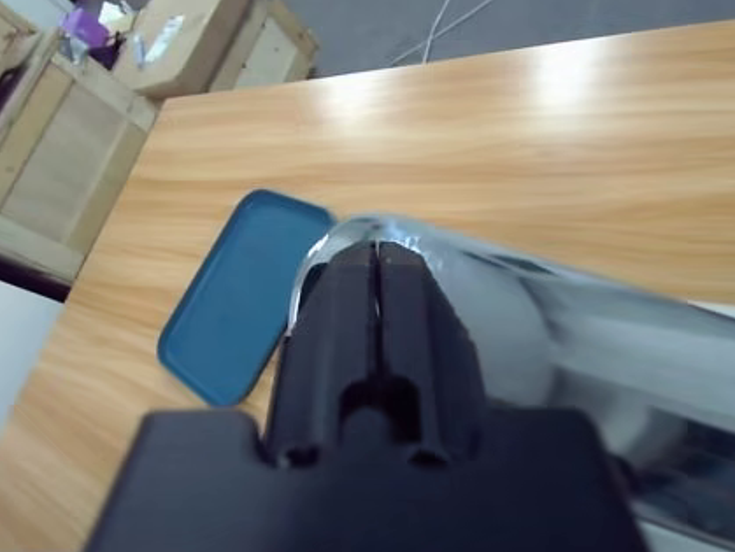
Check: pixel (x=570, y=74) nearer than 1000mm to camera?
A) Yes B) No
A

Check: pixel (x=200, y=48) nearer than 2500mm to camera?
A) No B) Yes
B

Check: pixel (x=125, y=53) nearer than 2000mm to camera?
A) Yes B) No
A

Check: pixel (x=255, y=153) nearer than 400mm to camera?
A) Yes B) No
B

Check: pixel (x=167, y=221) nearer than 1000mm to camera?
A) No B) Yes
B

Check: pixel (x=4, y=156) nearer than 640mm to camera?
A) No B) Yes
A

